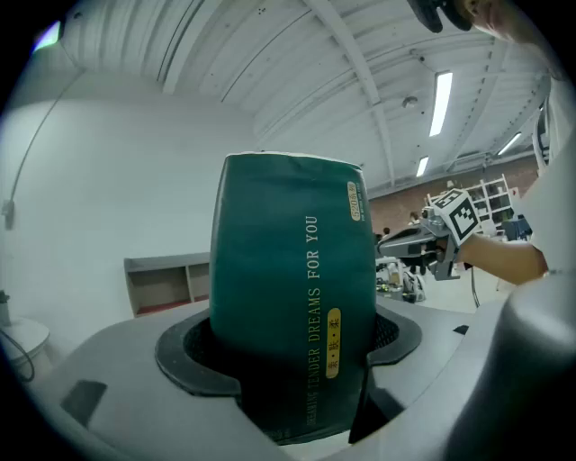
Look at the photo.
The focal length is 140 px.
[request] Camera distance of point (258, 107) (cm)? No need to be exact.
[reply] ~130 centimeters.
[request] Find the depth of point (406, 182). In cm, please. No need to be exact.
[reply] ~372 centimeters.
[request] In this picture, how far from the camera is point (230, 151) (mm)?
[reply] ~1115 millimeters.
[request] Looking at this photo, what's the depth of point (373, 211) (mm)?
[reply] ~4785 millimeters.
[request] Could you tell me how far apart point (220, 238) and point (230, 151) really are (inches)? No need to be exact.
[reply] ~54 inches.
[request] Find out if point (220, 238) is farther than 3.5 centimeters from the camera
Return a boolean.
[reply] True
